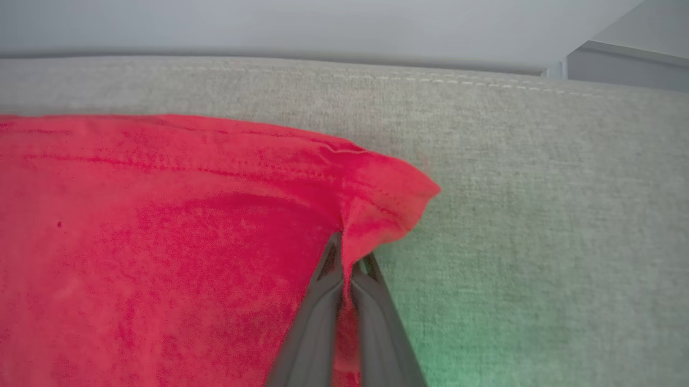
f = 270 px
Please tell me the depth of the surface at (631, 301) as seen from the camera.
Answer:
Looking through the camera, the surface at (631, 301) is about 12.4 centimetres away.
